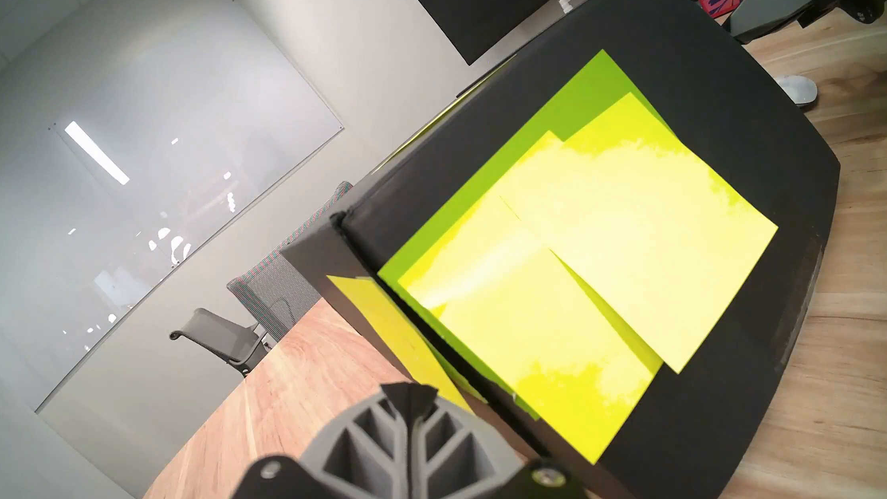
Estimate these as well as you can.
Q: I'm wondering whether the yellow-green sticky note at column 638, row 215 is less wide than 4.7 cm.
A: no
